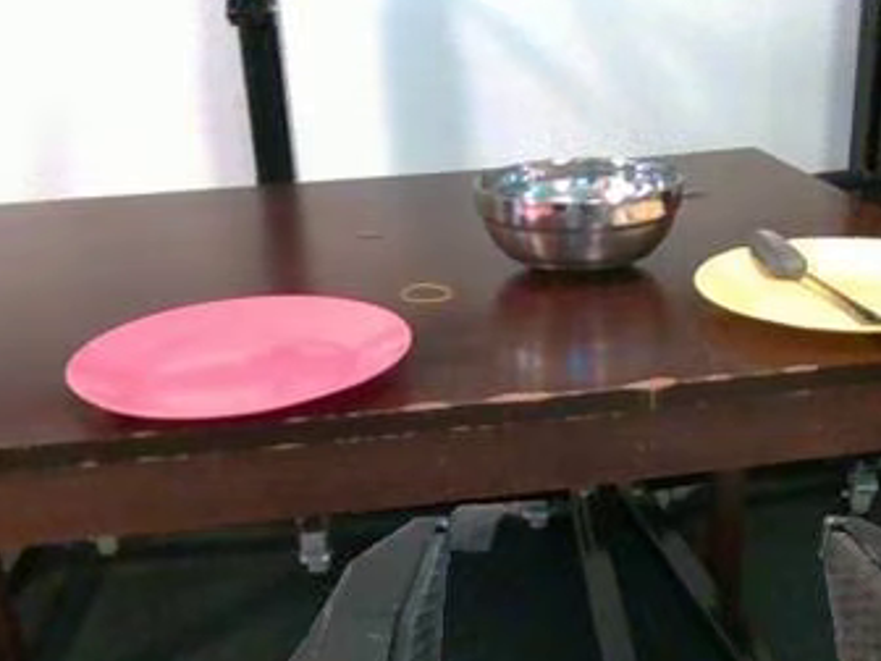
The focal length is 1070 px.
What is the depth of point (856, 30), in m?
1.622
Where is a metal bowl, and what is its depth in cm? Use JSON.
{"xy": [580, 213], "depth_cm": 75.4}
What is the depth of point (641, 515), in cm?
141.3
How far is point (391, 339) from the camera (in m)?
0.639
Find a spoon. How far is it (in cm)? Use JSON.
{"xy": [777, 255], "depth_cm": 75.1}
